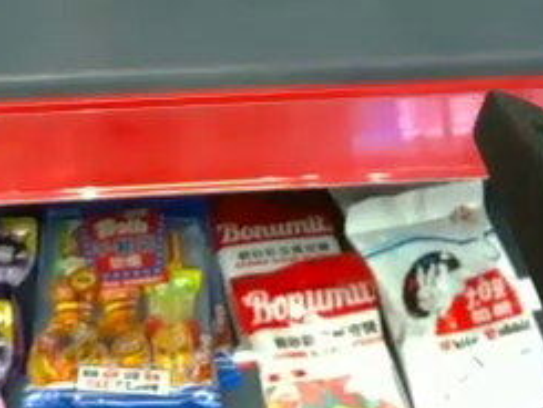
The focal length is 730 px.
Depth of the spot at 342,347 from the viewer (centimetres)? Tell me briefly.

The spot at 342,347 lies at roughly 63.3 centimetres from the camera.

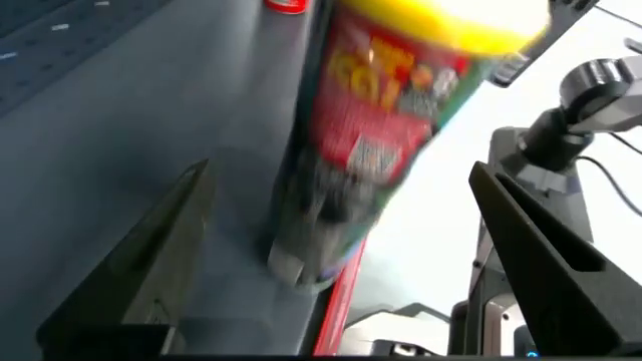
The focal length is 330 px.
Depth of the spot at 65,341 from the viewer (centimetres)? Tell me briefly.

The spot at 65,341 lies at roughly 6.3 centimetres from the camera.

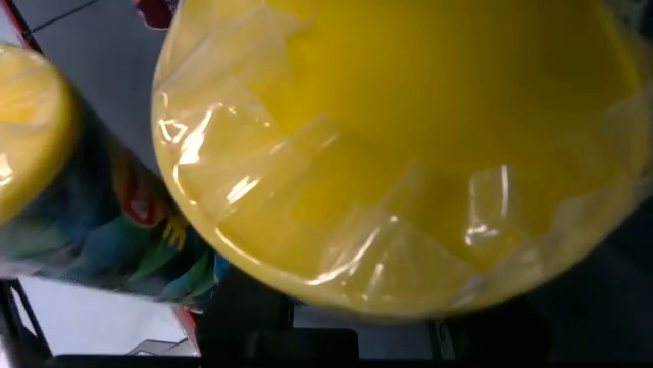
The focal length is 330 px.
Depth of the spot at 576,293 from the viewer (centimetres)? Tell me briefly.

The spot at 576,293 lies at roughly 26.3 centimetres from the camera.

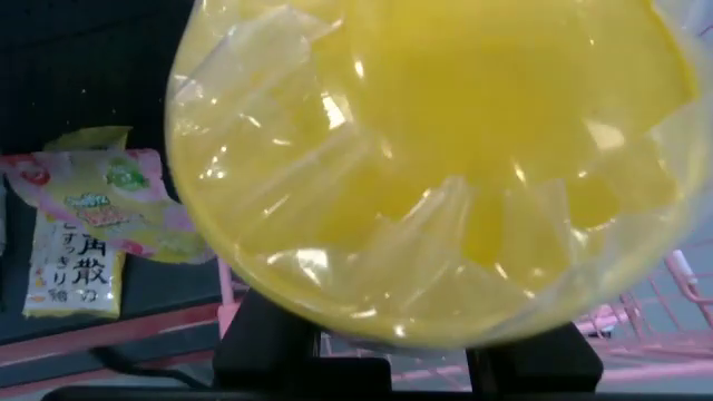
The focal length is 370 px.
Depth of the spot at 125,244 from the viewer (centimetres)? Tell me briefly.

The spot at 125,244 lies at roughly 42.9 centimetres from the camera.

